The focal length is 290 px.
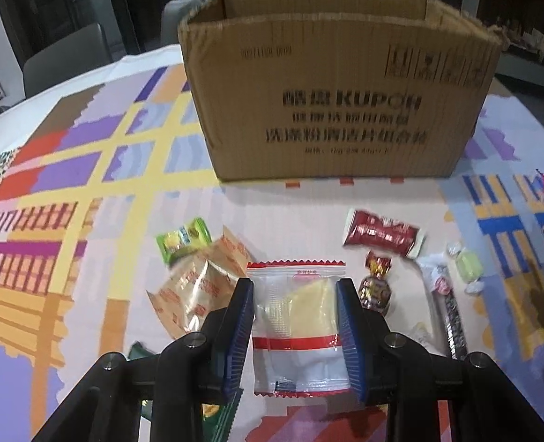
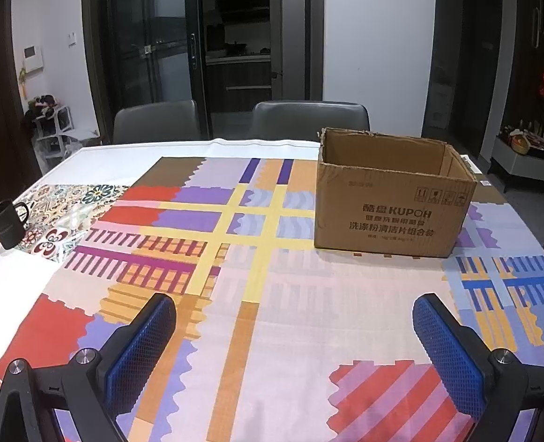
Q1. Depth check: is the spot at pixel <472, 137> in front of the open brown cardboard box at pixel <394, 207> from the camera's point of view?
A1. nope

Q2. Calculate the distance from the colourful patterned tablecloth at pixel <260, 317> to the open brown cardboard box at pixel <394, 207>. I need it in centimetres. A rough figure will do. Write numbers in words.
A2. twenty-four centimetres

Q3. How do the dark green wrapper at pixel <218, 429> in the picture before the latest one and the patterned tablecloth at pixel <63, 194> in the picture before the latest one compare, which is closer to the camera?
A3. the dark green wrapper

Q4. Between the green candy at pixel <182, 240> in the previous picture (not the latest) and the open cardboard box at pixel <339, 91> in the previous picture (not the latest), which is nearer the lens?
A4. the open cardboard box

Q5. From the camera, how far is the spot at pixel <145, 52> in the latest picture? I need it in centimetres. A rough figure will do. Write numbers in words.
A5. one hundred fifty-two centimetres

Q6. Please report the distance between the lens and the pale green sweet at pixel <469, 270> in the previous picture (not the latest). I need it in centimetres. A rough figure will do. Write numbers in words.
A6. nineteen centimetres

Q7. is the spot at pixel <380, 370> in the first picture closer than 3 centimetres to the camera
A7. nope

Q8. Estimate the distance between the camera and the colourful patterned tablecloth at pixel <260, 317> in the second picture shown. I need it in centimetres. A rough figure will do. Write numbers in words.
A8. thirty-six centimetres

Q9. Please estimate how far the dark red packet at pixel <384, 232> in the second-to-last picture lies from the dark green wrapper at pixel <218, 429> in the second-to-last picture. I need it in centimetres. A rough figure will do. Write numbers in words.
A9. eighteen centimetres

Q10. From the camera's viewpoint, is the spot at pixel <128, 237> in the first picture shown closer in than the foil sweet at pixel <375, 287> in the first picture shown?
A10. nope

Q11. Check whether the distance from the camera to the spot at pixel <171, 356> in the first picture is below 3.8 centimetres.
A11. nope

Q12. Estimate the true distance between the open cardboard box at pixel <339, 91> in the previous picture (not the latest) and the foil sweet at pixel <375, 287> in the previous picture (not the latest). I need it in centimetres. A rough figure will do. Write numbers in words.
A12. fourteen centimetres

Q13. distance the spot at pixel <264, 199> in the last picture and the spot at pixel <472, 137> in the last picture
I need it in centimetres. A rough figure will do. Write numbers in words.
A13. three hundred nine centimetres

